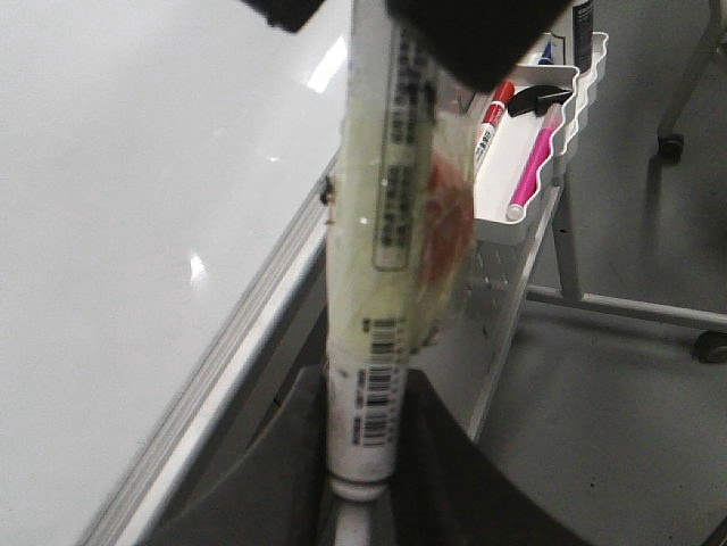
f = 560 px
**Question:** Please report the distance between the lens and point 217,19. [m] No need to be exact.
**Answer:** 0.28 metres.

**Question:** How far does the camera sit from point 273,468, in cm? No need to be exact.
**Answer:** 8 centimetres.

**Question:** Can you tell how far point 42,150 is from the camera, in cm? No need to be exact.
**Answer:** 22 centimetres.

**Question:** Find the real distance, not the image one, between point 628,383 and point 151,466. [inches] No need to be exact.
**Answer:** 39 inches.

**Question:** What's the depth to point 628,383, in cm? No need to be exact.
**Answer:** 102 centimetres.

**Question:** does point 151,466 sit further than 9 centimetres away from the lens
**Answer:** Yes.

